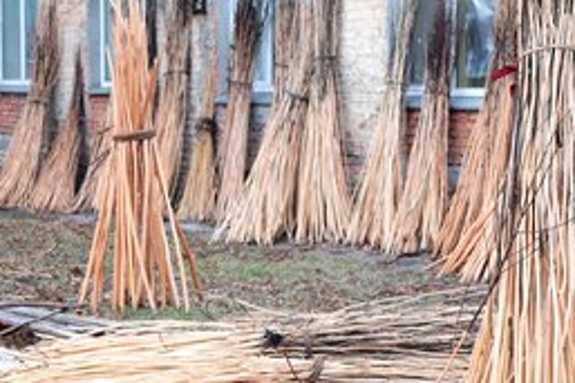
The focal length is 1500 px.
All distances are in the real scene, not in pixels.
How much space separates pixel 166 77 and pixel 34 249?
3225mm

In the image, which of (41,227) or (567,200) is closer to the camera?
(567,200)

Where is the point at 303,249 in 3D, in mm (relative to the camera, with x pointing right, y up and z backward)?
(122, -451, -11650)

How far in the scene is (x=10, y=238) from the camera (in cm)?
1239

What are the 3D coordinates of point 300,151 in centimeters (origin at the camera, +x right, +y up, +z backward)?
(11, 33, -1252)

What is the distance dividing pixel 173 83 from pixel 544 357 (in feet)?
37.0

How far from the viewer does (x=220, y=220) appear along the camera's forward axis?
13036mm

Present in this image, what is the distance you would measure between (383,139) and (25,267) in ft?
9.92

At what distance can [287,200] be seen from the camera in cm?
1233

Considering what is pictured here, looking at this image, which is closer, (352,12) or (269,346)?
(269,346)

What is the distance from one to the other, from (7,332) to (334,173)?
17.9ft

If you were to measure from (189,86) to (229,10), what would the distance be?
849mm

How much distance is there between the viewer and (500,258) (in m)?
3.35

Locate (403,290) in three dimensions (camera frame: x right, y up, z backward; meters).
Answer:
(0.71, -0.60, -9.09)

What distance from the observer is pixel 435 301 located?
6.88 m

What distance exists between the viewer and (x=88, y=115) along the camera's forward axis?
16328mm

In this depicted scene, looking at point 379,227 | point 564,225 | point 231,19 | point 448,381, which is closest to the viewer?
point 564,225

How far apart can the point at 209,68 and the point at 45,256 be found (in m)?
4.01

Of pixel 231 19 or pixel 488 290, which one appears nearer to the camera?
pixel 488 290

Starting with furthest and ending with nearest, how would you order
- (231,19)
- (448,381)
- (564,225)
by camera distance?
(231,19) > (448,381) > (564,225)

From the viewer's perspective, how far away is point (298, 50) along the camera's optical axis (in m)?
12.7

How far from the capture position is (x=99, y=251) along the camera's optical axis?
7964 millimetres

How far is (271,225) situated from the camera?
12162 millimetres
